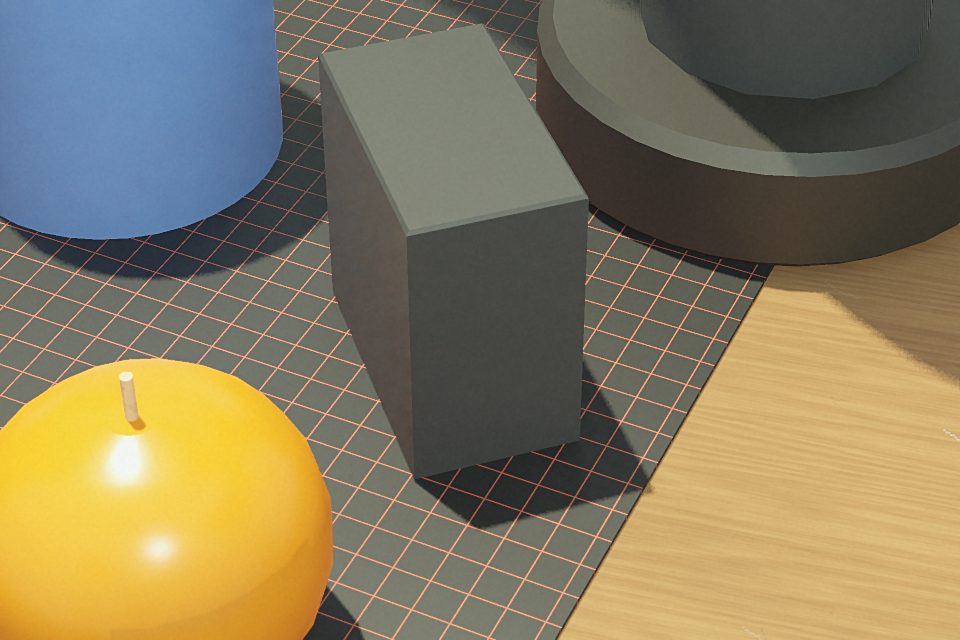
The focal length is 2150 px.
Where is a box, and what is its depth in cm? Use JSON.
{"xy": [455, 247], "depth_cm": 44.0}
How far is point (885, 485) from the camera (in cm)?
48.0
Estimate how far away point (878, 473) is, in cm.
48.3
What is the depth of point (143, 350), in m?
0.513
